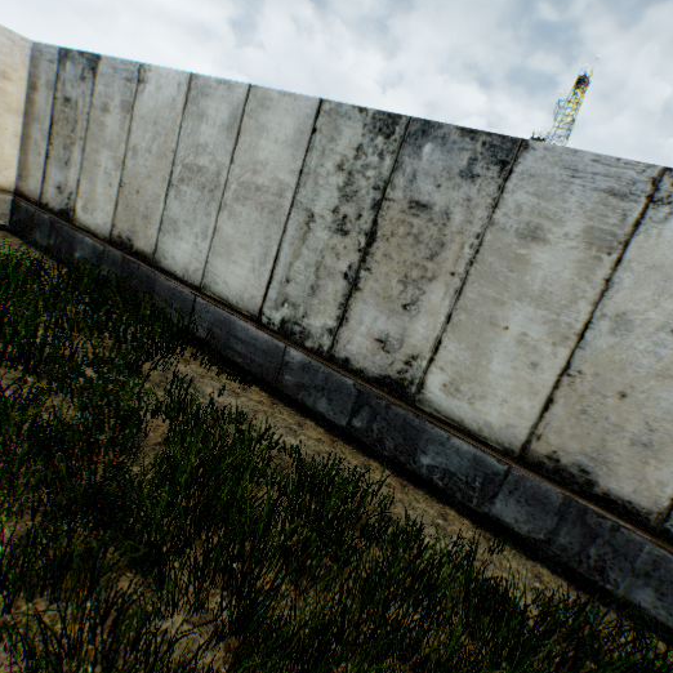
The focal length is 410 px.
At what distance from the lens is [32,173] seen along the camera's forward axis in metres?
8.58

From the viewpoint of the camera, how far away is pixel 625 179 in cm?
357

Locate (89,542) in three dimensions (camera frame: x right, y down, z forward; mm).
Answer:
(-1481, 1236, 2494)

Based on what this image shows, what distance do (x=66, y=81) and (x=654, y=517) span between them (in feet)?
35.7

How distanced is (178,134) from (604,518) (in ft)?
24.0

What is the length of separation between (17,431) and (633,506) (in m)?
5.45

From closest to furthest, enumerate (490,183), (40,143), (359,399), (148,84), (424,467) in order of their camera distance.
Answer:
1. (490,183)
2. (424,467)
3. (359,399)
4. (148,84)
5. (40,143)

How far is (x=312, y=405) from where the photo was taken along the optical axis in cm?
536

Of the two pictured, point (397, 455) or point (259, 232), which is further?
point (259, 232)

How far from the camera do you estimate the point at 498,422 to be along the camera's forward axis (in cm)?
423

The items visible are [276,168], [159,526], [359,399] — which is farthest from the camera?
[276,168]

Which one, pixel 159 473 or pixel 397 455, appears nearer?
pixel 159 473

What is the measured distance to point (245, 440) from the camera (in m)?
3.97

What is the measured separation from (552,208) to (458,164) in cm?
105

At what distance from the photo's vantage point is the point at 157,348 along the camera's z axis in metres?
5.62

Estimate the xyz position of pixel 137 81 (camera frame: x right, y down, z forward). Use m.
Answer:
(-3.20, -4.10, 6.78)

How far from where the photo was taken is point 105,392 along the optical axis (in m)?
3.76

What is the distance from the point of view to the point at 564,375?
3897mm

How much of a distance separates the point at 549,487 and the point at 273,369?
3.54 meters

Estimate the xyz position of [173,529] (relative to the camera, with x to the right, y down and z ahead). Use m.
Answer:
(-1.11, 1.31, 2.82)

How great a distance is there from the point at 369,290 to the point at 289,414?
1927mm

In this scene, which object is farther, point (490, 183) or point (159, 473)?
point (490, 183)

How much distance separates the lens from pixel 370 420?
16.2 ft
